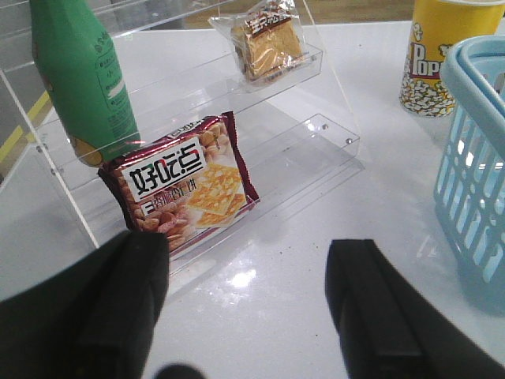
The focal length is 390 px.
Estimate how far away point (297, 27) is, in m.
0.47
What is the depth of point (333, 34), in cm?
82.4
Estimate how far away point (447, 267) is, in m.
0.40
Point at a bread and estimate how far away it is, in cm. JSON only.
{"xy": [270, 44], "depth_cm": 46.1}
